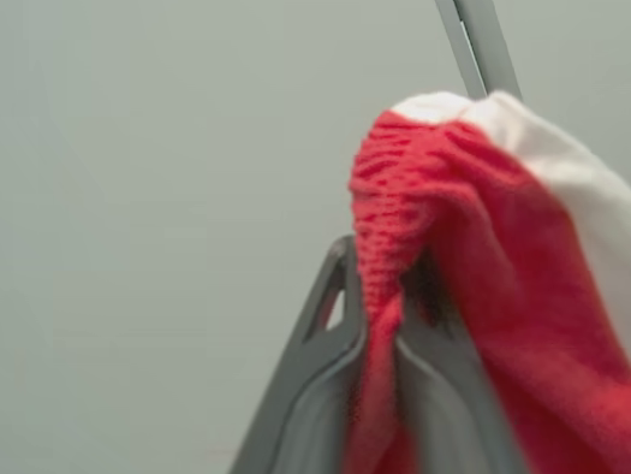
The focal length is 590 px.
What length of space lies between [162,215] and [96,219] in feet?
0.166

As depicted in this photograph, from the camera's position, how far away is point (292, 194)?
1.784 ft

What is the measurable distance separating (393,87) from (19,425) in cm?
44.3

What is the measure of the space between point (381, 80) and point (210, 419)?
1.191 ft

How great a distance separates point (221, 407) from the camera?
524mm

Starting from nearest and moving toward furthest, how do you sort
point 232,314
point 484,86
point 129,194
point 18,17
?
1. point 18,17
2. point 129,194
3. point 232,314
4. point 484,86

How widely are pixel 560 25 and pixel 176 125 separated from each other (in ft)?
1.758

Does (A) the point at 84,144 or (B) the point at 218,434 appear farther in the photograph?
(B) the point at 218,434

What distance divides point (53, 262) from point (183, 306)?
0.350 ft

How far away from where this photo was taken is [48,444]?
450 mm

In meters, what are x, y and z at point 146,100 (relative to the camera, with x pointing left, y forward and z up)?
(0.131, 0.463, 0.107)

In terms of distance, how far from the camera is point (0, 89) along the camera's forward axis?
40.8cm

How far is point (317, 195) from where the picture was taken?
1.832ft

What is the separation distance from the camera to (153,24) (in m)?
0.460

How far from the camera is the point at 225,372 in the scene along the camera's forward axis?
523 millimetres

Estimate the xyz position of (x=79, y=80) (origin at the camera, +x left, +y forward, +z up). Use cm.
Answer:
(17.1, 43.6, 11.6)

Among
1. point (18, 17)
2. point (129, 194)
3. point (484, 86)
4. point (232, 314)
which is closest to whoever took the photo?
point (18, 17)

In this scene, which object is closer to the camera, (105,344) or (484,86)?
(105,344)

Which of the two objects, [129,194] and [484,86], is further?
[484,86]

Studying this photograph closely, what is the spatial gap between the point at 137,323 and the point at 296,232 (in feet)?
0.526

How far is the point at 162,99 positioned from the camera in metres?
0.471

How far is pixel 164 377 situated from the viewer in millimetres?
493

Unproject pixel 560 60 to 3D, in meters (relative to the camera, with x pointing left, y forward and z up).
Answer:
(-0.324, 0.737, 0.233)
